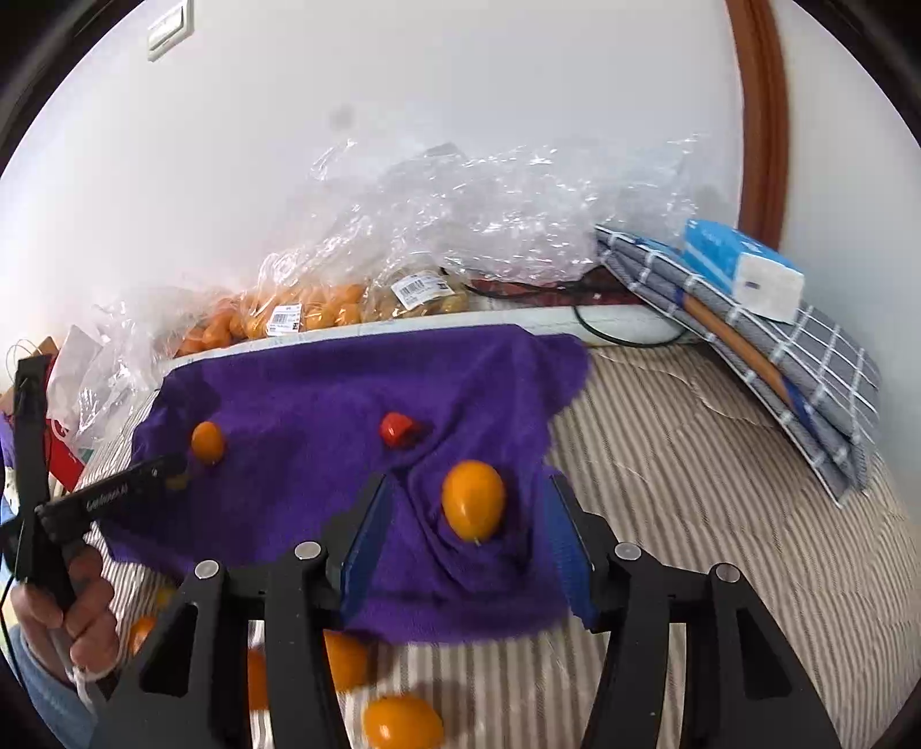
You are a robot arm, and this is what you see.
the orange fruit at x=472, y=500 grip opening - 33 mm
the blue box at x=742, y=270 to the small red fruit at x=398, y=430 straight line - 313 mm
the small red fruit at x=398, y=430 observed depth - 217 mm
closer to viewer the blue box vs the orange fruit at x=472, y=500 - the orange fruit
